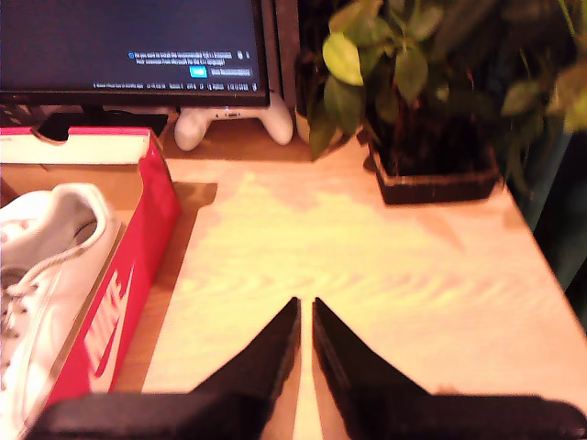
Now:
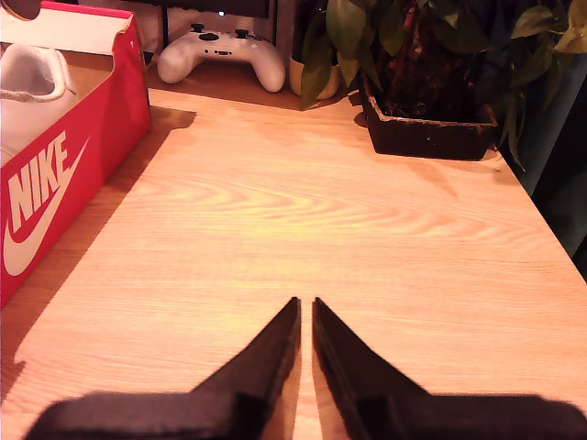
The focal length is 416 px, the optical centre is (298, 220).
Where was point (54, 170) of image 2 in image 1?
[114, 305]
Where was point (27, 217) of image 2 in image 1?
[101, 355]
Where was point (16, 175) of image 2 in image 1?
[89, 330]
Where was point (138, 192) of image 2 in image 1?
[182, 290]
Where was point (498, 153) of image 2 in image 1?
[505, 186]
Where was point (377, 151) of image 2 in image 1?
[386, 204]
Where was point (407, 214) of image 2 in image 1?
[419, 279]
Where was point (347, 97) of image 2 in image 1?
[354, 136]
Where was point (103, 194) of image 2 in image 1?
[153, 297]
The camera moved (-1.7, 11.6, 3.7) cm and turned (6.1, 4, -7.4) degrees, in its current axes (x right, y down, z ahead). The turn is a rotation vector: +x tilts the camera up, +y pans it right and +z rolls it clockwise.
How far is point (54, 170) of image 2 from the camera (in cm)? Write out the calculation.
Same point in image 1: (114, 305)
Lens distortion: small
Corrected for the turn = (114, 305) rotated by (-6.1, -4, 7.4) degrees = (60, 328)
Parallax in y = 328 - 170 = 158 px
Pixels from centre = 328 - 220 = 108 px
Depth = (focal length × move down - pixels from centre × move ahead) / parallax = (416 × 11.6 - 108 × 3.7) / 158 = (4825.6 - 399.6) / 158 = 4426 / 158 = 28.0 cm
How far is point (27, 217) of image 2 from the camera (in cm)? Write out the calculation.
Same point in image 1: (101, 355)
Lens distortion: small
Corrected for the turn = (101, 355) rotated by (-6.1, -4, 7.4) degrees = (35, 381)
Parallax in y = 381 - 217 = 164 px
Pixels from centre = 381 - 220 = 161 px
Depth = (focal length × move down - pixels from centre × move ahead) / parallax = (416 × 11.6 - 161 × 3.7) / 164 = (4825.6 - 595.7) / 164 = 4229.9 / 164 = 25.8 cm
